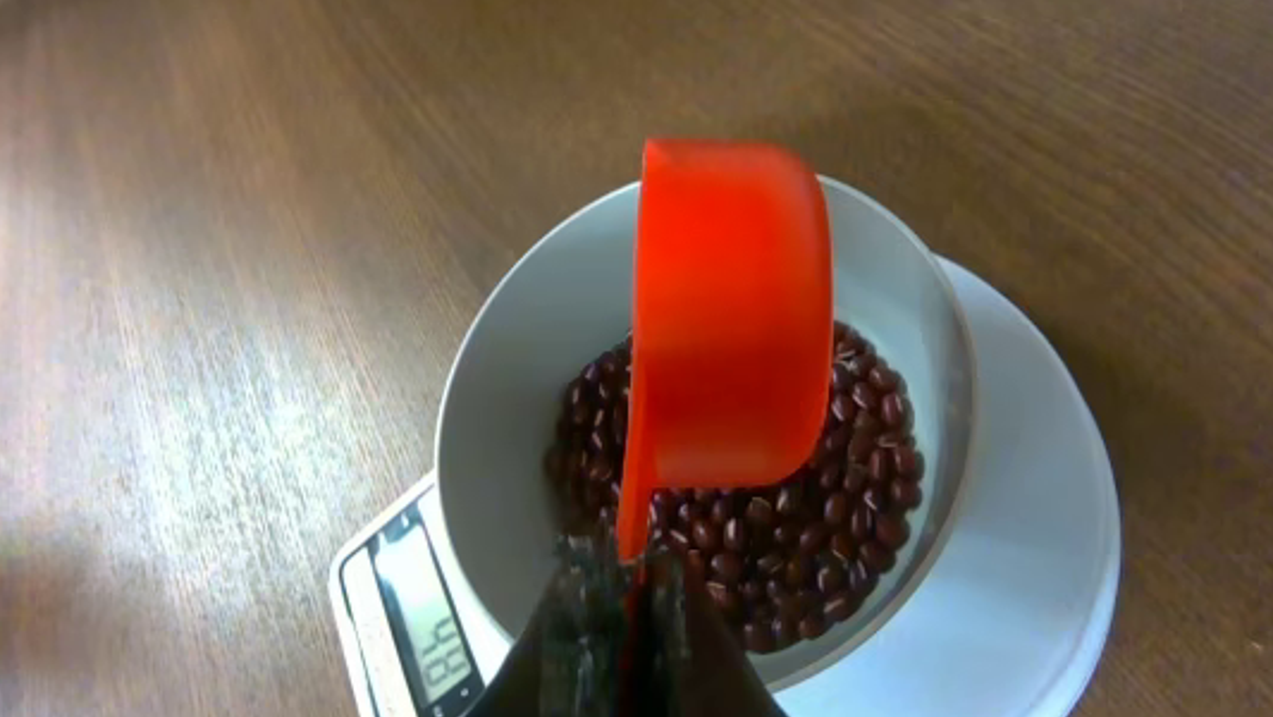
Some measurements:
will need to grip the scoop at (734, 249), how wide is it 2.7 centimeters
